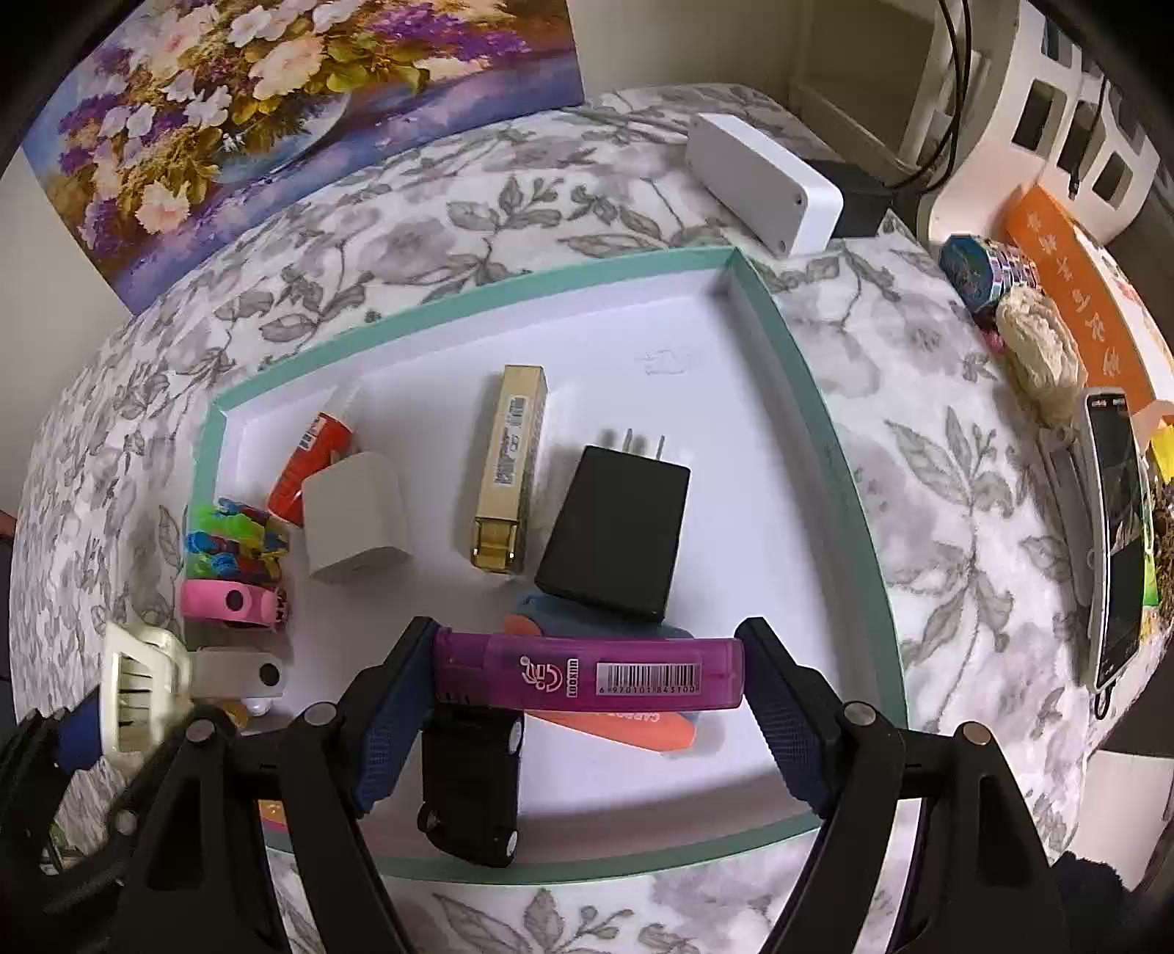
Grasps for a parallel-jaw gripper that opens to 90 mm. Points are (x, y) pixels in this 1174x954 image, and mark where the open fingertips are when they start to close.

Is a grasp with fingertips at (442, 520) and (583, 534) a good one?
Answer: Yes

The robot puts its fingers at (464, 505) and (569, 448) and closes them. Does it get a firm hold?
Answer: Yes

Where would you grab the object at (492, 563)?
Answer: [[473, 470], [565, 475]]

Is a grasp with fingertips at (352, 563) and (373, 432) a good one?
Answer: No

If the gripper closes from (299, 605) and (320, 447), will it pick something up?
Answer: No

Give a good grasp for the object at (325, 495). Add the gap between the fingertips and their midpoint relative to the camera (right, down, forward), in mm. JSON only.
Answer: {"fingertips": [[384, 611], [401, 436]], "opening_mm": 75, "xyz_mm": [-79, 6, 172]}

